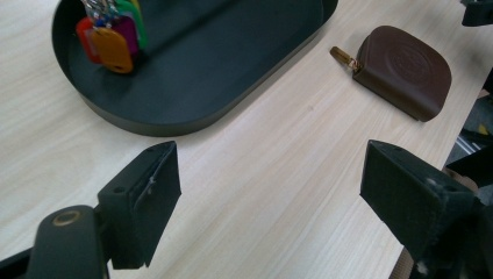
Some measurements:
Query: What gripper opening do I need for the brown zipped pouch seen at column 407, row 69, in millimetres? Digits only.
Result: 106
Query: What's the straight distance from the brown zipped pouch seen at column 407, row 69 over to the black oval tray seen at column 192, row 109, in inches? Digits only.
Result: 9.1
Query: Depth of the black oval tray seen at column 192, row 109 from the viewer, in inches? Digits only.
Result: 8.6
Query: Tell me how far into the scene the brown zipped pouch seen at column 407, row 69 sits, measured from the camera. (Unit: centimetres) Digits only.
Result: 27.1
